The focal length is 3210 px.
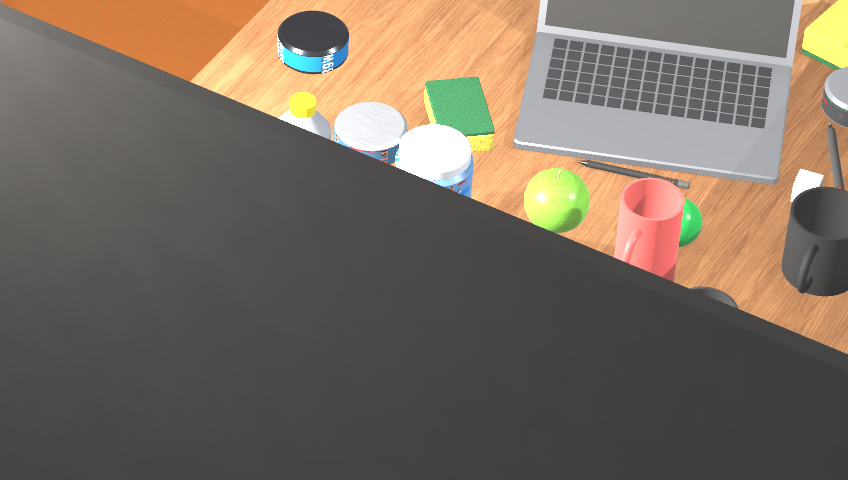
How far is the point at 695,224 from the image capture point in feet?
11.793

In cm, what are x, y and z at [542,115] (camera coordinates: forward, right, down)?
(376.4, 13.9, -14.6)

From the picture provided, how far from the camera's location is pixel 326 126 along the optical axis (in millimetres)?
3595

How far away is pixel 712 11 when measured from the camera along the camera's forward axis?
151.16 inches

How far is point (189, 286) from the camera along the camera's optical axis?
3.305 m

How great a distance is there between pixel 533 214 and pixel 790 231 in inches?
11.34

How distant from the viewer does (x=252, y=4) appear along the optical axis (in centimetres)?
530.7

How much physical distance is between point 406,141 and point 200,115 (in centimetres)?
45.3

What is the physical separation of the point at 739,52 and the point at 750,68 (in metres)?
0.025

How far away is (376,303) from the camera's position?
3171 mm

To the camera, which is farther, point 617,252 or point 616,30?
point 616,30

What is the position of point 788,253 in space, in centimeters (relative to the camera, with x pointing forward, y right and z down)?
(357.5, 40.6, 1.5)

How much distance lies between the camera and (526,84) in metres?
3.804

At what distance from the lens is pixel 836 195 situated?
3.586m

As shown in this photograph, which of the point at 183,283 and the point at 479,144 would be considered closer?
the point at 183,283

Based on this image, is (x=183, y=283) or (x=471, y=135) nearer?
(x=183, y=283)

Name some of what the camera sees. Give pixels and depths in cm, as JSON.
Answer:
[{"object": "can", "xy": [313, 42], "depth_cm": 380.6}, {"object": "sponge", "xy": [461, 109], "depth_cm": 373.5}]
